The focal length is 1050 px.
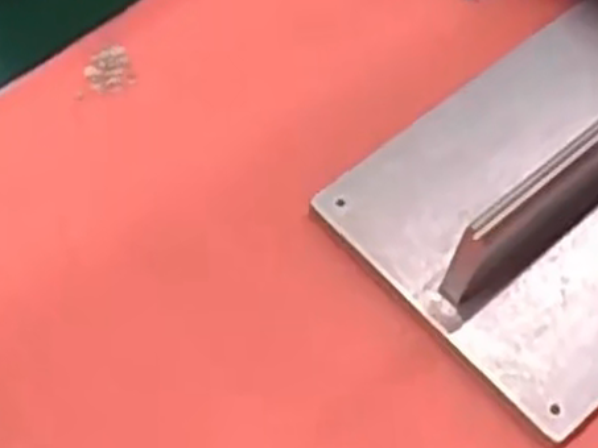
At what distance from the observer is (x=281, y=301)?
44.3cm

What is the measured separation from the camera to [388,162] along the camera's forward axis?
465 millimetres

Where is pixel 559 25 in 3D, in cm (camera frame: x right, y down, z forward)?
(12.5, -9.6, 50.6)

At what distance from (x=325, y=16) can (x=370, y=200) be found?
12.7 centimetres

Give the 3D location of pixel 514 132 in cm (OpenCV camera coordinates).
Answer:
(9.8, -4.2, 48.0)

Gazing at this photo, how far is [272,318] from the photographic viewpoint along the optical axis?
0.440 m

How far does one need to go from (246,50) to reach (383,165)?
0.340ft

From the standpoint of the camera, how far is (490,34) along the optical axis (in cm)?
54.7

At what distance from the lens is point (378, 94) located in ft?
1.746

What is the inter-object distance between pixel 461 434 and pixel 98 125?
211mm

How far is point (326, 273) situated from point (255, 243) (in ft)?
0.125

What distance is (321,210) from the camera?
444 millimetres

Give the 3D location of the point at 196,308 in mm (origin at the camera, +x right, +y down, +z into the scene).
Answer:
(-44, 36, 445)

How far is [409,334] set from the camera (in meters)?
0.429

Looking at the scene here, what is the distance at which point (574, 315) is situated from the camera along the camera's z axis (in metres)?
0.429

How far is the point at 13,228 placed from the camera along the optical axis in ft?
1.476

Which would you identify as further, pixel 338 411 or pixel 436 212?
pixel 436 212

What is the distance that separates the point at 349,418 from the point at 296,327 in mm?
45

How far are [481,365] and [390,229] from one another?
70 millimetres
